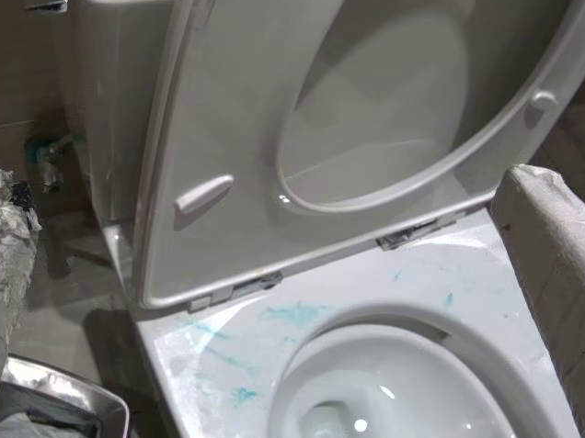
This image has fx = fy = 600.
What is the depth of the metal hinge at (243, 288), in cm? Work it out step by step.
Actual span ≈ 10.0 cm
Edges: (188, 305), (282, 277)
Span in pixels = √((282 − 188)² + (305 − 277)²) = 98 px
Distance = focal length × actual span ÷ span in pixels = 600 × 10.0 ÷ 98 = 61.2 cm
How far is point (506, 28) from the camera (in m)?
0.454
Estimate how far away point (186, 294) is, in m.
0.551
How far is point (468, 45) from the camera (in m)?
0.457
